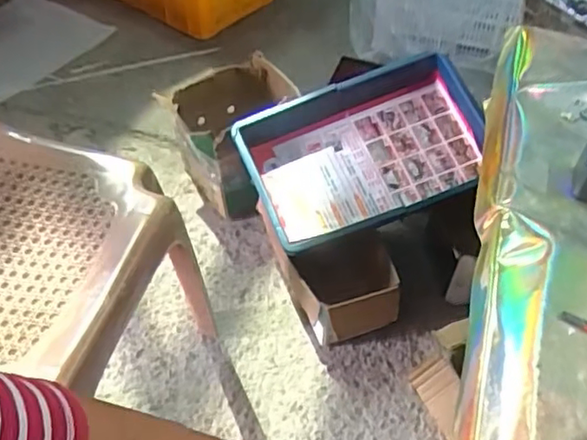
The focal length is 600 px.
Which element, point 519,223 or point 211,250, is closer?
point 519,223

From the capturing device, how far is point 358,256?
3.229ft

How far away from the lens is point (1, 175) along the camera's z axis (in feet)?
2.593

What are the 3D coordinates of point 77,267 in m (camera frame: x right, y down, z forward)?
(-0.239, 0.053, 0.699)

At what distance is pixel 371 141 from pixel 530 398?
723 mm

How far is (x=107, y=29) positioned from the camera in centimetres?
169.2

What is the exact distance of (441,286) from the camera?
3.675 feet

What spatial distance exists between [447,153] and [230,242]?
0.456 m

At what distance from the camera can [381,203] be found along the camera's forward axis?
1.068m

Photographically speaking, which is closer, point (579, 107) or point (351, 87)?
point (579, 107)

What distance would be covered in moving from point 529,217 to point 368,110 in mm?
592

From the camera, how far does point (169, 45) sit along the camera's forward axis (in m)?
1.655

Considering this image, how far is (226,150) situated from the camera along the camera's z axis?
1110 millimetres

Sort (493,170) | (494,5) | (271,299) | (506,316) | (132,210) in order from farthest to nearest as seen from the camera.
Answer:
(494,5)
(271,299)
(132,210)
(493,170)
(506,316)

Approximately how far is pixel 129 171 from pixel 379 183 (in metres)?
0.468

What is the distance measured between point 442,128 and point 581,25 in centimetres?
33.2

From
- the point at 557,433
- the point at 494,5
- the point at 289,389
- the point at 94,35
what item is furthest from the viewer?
the point at 94,35

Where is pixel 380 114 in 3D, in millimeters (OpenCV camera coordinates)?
(164, -199, 1123)

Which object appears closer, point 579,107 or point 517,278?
point 517,278

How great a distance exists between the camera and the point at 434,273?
3.686 ft

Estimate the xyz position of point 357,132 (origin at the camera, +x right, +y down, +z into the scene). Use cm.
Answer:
(12.1, -16.6, 112.3)

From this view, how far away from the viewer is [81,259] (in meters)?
0.707

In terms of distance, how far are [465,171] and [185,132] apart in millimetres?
520
